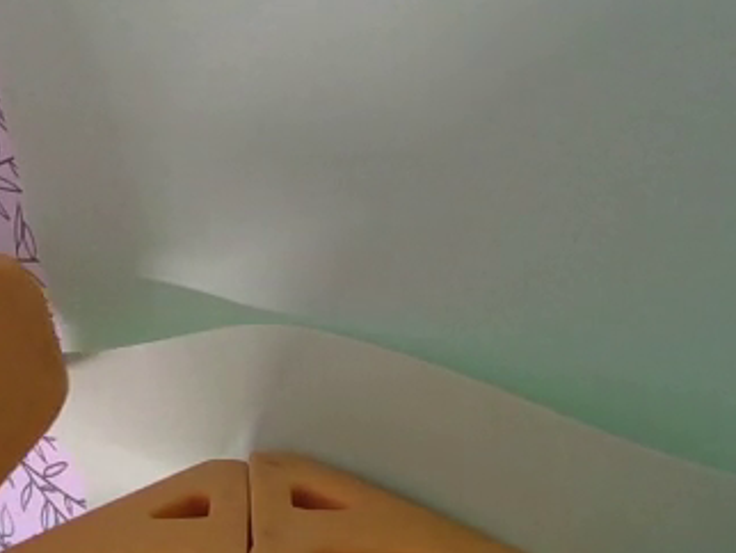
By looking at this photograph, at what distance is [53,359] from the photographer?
8.1 cm

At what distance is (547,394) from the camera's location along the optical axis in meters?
0.07

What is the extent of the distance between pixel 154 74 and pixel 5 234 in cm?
3.7

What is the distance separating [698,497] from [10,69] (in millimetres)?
79

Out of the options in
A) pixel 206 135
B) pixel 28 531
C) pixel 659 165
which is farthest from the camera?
pixel 28 531

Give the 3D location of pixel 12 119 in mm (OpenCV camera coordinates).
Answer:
(-41, -18, 99)

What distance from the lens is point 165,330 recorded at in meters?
0.10

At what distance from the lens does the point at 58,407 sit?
0.08 meters

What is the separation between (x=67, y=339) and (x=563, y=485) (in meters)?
0.06

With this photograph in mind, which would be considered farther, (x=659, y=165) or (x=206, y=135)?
(x=206, y=135)

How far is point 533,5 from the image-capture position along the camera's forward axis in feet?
0.20

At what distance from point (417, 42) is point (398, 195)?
0.50 inches

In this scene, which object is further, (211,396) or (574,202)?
(211,396)

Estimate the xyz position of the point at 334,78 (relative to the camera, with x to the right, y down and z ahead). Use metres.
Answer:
(-0.003, -0.016, 0.073)

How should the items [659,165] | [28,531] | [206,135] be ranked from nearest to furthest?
1. [659,165]
2. [206,135]
3. [28,531]

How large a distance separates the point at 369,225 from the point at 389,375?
0.046ft

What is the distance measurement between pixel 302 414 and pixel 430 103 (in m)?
0.04

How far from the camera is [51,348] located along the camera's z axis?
3.18 inches

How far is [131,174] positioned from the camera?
91 mm

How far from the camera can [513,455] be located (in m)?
0.08

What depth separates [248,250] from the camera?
85 mm

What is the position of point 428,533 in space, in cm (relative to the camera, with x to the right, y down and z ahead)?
(0.5, 2.1, 7.8)

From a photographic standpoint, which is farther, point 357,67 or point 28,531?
point 28,531
